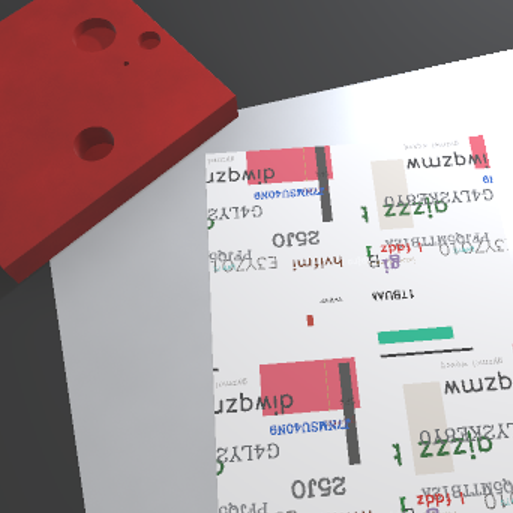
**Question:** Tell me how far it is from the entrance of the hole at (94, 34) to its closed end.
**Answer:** 0.010 meters

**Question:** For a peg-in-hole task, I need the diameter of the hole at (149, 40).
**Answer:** 0.018 meters

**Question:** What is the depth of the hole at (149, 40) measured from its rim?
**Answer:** 0.008 meters

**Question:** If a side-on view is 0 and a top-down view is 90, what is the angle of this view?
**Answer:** 66°

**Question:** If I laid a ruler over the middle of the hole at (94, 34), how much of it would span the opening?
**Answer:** 0.033 meters

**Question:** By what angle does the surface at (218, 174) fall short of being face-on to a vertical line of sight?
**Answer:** 0°

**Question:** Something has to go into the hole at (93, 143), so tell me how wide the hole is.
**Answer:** 0.029 meters

